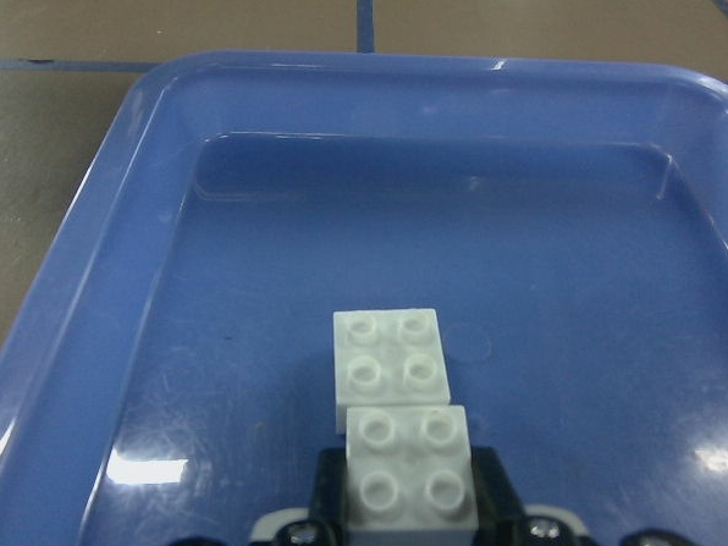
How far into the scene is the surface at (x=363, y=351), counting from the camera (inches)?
6.5 in
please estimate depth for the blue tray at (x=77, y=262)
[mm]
172 mm
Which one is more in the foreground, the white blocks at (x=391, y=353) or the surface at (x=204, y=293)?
The white blocks at (x=391, y=353)
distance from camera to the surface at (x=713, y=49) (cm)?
33.7 cm
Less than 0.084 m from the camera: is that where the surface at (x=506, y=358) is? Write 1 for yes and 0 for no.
0
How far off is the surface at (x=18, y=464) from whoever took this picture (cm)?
13.7 cm
